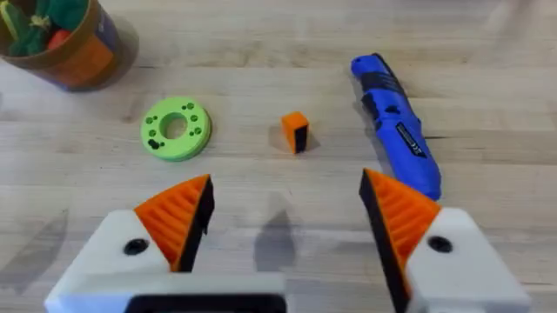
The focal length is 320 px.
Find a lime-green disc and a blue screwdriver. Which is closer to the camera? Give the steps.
Lime-green disc: at (177, 149), depth ≈ 41.0 cm
Blue screwdriver: at (414, 166), depth ≈ 36.6 cm
Comparison: 36.6 < 41.0
Closer to the camera: blue screwdriver
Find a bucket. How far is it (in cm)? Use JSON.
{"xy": [78, 65], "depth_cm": 40.8}
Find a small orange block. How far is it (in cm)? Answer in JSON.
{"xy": [294, 121], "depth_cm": 34.8}
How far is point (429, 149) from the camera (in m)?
0.413
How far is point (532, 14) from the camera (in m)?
0.461
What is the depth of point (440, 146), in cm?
41.3
